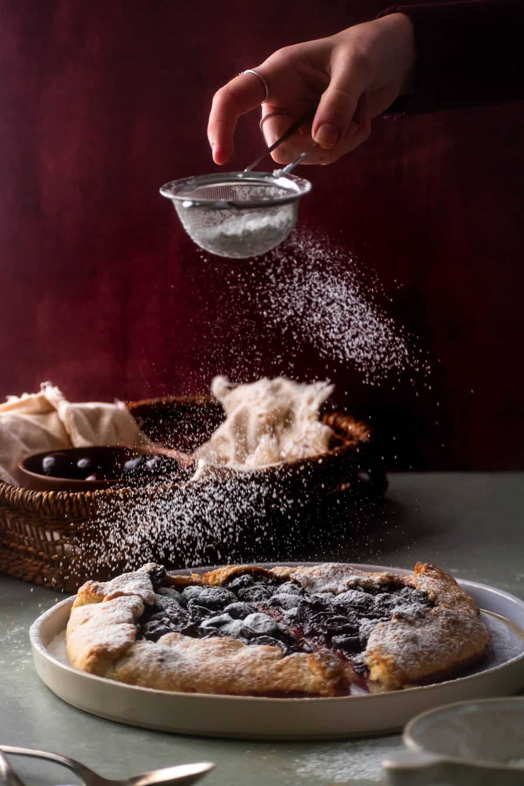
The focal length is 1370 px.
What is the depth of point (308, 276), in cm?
140.2
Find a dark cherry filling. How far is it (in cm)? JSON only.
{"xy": [279, 613], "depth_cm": 70.4}
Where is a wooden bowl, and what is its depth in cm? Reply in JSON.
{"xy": [97, 456], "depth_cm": 96.3}
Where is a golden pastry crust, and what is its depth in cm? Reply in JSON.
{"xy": [265, 663], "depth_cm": 64.6}
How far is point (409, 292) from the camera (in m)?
1.392
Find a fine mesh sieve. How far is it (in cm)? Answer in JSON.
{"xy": [240, 207], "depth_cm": 76.7}
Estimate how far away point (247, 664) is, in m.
0.645
